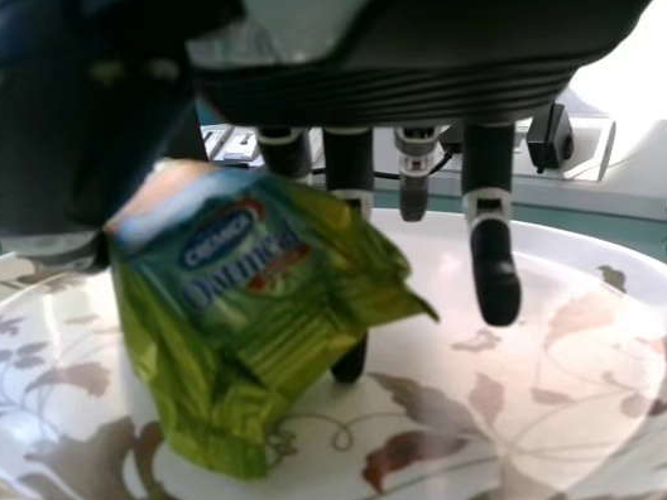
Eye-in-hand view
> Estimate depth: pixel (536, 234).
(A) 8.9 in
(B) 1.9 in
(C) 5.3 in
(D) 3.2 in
A
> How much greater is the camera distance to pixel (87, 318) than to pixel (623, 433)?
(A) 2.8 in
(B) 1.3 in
A
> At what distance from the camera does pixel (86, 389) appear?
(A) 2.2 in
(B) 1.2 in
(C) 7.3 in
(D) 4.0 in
D
